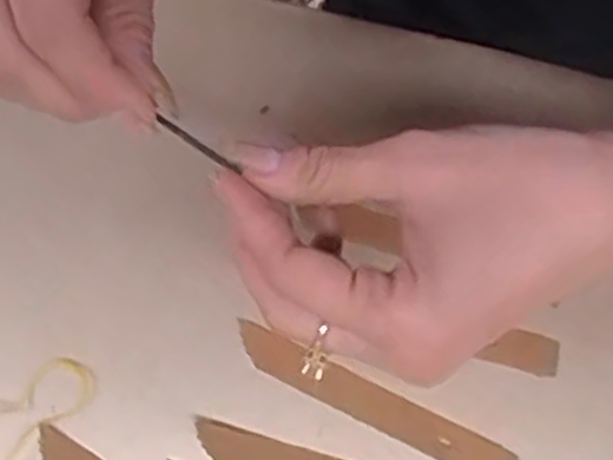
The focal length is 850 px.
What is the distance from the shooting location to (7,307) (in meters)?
0.37

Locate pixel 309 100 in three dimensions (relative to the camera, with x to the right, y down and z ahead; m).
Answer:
(0.001, -0.060, 0.398)

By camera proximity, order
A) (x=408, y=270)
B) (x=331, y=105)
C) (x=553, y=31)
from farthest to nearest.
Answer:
(x=331, y=105), (x=553, y=31), (x=408, y=270)

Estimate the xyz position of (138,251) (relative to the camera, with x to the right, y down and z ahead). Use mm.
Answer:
(-75, 10, 377)

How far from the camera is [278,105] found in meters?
0.40

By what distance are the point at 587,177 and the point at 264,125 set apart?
183 millimetres

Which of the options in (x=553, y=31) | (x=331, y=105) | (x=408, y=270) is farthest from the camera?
(x=331, y=105)

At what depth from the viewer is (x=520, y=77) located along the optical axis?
0.40 meters

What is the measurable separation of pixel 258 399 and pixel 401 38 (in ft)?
0.60

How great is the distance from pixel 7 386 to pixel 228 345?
9.7 cm

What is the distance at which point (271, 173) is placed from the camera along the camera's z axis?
0.26 meters

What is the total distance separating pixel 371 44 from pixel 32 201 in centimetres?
17.6

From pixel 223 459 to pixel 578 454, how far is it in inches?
5.83

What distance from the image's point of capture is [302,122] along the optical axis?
395 millimetres

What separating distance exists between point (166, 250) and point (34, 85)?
15.3 centimetres

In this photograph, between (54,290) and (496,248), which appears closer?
(496,248)

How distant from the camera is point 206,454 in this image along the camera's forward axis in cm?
35.5

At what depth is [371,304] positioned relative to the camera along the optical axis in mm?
233

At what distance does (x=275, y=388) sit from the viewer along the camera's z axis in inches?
14.49

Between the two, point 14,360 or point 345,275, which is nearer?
point 345,275

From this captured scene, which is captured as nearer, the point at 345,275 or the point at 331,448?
the point at 345,275

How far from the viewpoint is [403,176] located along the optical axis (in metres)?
0.25

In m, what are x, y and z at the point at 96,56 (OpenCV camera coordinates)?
(-0.056, -0.046, 0.222)
